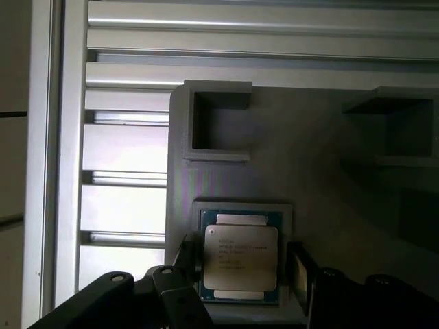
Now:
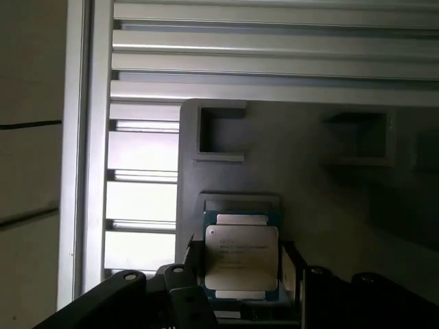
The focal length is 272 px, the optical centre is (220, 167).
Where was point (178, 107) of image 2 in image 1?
[168, 95]
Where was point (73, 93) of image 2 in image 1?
[40, 78]
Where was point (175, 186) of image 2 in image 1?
[164, 190]
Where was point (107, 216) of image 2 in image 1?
[82, 228]
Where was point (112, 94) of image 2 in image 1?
[88, 80]
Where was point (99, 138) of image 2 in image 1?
[73, 133]
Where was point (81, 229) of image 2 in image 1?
[52, 243]
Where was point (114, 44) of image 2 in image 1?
[90, 19]
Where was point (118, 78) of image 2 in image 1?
[96, 60]
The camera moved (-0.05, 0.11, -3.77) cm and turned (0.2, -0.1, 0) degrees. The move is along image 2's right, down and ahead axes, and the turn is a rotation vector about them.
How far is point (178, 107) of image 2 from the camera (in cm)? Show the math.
Same point in image 1: (168, 95)
Lens distortion: small
With the camera's turn undone = (168, 95) rotated by (-0.2, 0.1, 0) degrees = (169, 96)
Parallax in y = 96 - 107 = -11 px
Pixels from centre = 96 - 167 = -71 px
Depth = (focal length · move down - pixels from centre · move ahead) / parallax = (272 · 0.11 - (-71) · (-3.77)) / (-11) = (29.92 - 267.67) / (-11) = -237.75 / (-11) = 21.6 cm
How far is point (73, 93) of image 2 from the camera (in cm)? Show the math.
Same point in image 1: (40, 78)
Lens distortion: small
With the camera's turn undone = (40, 78) rotated by (-0.2, 0.1, 0) degrees = (41, 79)
Parallax in x = 41 - 73 = -32 px
Pixels from centre = 41 - 220 = -179 px
Depth = (focal length · move right - pixels from centre · move ahead) / parallax = (272 · (-0.05) - (-179) · (-3.77)) / (-32) = (-13.6 - 674.83) / (-32) = -688.43 / (-32) = 21.5 cm
